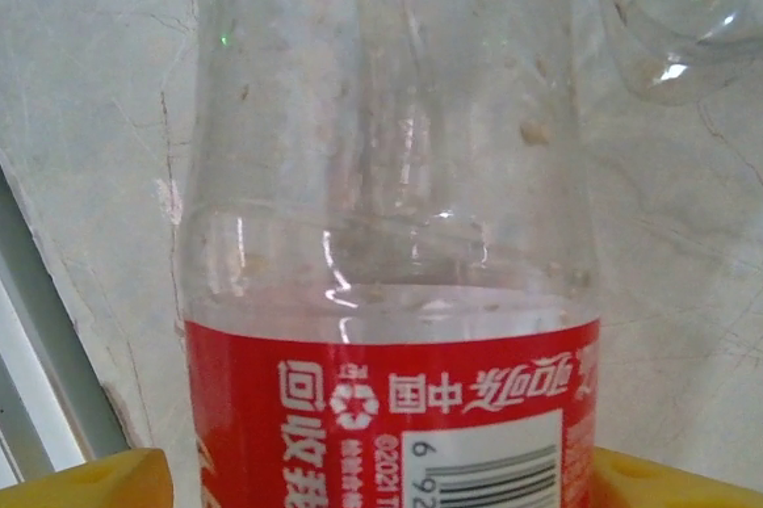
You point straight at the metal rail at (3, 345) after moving 84 millimetres to the left and 5 millimetres up.
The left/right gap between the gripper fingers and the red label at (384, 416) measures 2 millimetres to the right.
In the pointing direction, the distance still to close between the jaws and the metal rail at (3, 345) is 34 millimetres.
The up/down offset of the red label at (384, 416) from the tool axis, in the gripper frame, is 33 millimetres up.
